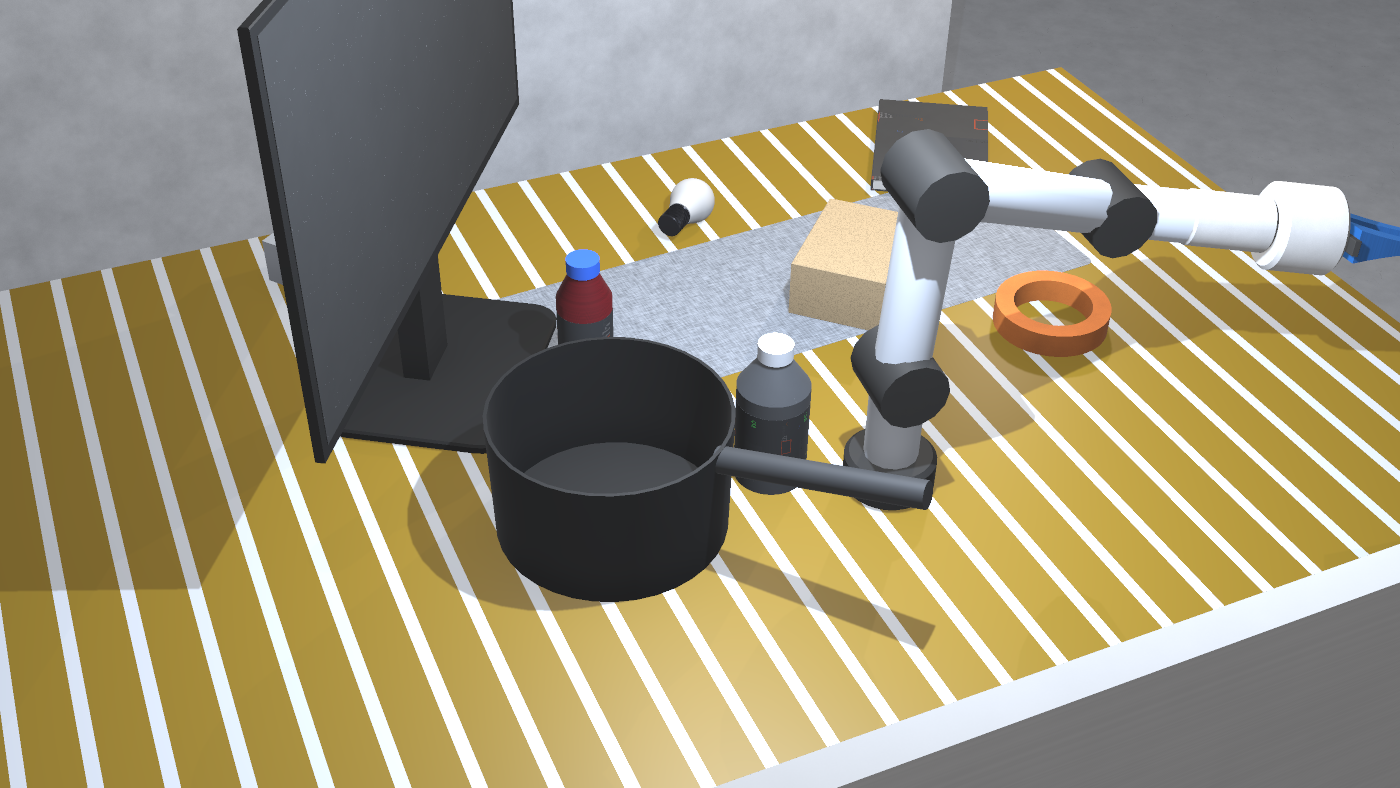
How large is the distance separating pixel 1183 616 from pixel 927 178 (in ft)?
1.336

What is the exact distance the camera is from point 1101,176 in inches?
53.87

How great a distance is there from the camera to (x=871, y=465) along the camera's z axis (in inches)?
53.20

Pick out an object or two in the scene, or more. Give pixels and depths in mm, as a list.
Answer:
- monitor (383, 208): 1263 mm
- box (844, 265): 1542 mm

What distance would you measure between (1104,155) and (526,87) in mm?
714

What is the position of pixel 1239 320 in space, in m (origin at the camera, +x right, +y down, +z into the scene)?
(0.530, -0.072, 1.582)

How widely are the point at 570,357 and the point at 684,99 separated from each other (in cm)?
86.1

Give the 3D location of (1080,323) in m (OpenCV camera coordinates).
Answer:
(0.362, -0.067, 1.533)

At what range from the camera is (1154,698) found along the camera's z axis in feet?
2.344

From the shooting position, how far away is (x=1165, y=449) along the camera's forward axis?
4.680ft

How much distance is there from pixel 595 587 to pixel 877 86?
1.196 metres

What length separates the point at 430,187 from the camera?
1.376 meters

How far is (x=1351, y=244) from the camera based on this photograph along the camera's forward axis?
1.366 metres

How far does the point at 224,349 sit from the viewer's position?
1.524 m

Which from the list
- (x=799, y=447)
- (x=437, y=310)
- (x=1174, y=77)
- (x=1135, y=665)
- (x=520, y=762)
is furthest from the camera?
(x=1174, y=77)

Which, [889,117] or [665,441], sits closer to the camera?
[665,441]

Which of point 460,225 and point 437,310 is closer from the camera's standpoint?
point 437,310

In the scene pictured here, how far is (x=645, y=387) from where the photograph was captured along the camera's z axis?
1.378 metres
